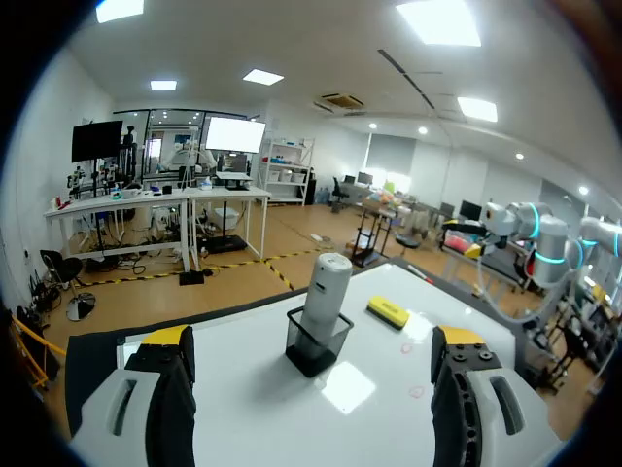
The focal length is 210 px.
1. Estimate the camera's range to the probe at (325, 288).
25.1 cm
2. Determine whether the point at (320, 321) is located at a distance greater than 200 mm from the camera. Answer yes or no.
yes
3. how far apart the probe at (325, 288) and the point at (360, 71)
316.5 cm
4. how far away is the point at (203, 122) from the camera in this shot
415.7 cm
